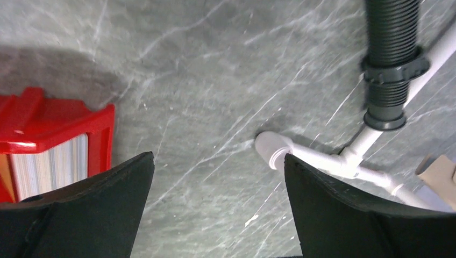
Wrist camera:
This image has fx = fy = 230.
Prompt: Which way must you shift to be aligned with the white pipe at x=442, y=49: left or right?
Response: right

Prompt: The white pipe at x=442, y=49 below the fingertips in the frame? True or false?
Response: False

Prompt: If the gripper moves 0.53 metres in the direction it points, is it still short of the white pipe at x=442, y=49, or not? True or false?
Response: False

